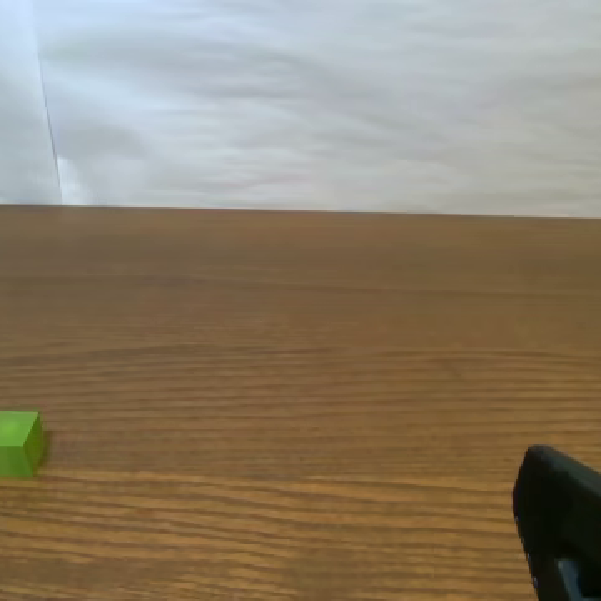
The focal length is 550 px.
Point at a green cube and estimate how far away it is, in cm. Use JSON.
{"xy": [10, 444], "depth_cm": 30.2}
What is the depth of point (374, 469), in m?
0.321
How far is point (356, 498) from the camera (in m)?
0.305
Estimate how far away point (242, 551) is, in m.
0.276
